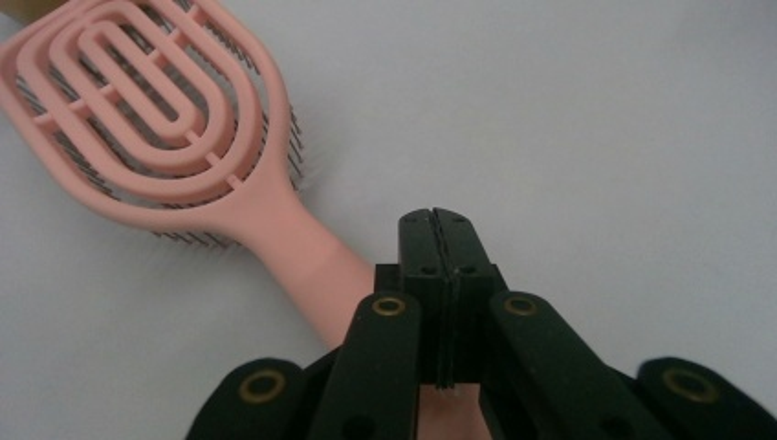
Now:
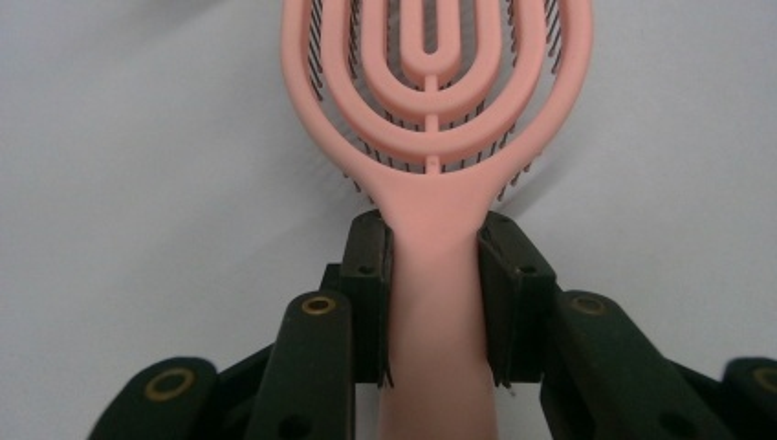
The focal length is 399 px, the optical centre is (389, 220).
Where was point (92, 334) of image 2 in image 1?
out of view
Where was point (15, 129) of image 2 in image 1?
out of view
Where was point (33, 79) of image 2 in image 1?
out of view
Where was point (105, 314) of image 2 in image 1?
out of view
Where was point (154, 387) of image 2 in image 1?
on the gripper
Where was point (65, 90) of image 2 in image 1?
out of view
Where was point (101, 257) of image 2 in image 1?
out of view
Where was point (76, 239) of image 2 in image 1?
out of view
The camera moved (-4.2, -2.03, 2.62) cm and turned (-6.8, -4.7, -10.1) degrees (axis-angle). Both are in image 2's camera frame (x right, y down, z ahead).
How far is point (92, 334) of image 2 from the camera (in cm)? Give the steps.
In image 1: out of view, so can't triangulate
Estimated depth ≈ 10.8 cm
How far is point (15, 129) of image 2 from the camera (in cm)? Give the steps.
In image 1: out of view, so can't triangulate
Estimated depth ≈ 12.9 cm
